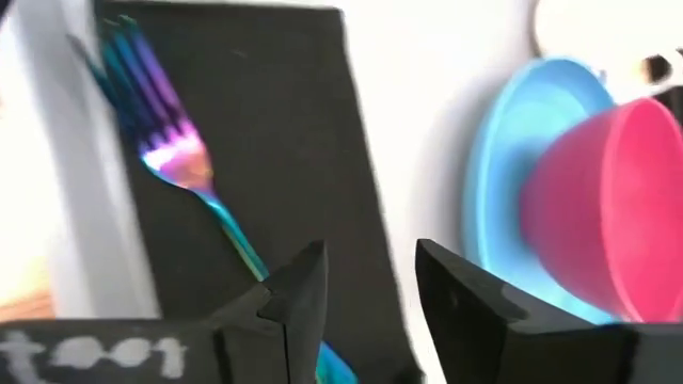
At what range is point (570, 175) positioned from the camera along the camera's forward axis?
0.21m

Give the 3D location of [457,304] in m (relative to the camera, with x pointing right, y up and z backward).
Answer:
(0.025, -0.025, -0.077)

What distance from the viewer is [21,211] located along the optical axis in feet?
0.36

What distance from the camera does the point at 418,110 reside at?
0.23 meters

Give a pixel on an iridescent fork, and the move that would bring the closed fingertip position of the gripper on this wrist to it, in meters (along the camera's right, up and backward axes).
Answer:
(181, 165), offset (-0.079, 0.032, -0.037)

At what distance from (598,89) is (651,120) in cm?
6.3

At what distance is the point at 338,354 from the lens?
7.18 inches

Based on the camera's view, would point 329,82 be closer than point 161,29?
No

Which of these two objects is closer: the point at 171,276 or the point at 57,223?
the point at 57,223

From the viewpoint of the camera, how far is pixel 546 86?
276 millimetres

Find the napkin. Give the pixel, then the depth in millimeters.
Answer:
(278, 128), 170 millimeters

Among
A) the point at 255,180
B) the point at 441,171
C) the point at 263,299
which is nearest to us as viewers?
the point at 263,299

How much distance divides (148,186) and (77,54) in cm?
5.6

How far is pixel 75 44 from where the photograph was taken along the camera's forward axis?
0.429 feet

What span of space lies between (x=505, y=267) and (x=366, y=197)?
142 mm

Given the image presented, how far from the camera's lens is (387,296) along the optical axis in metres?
0.20

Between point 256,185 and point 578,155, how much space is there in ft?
0.63

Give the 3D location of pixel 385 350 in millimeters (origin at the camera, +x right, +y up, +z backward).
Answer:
(24, -89, -197)

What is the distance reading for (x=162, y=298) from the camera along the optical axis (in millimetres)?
141
